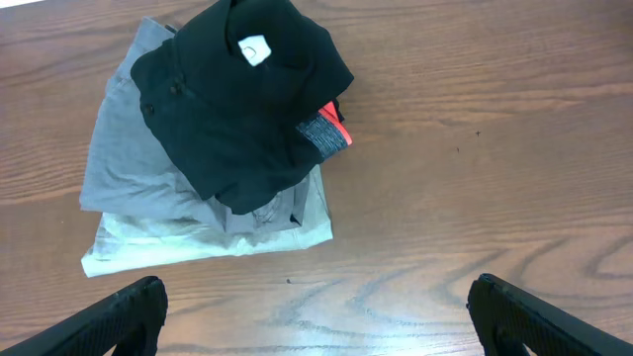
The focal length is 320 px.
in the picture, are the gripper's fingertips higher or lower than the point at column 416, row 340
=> higher
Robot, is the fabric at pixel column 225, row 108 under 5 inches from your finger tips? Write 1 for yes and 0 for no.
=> 0
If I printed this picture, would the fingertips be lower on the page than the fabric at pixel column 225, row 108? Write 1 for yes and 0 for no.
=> 1
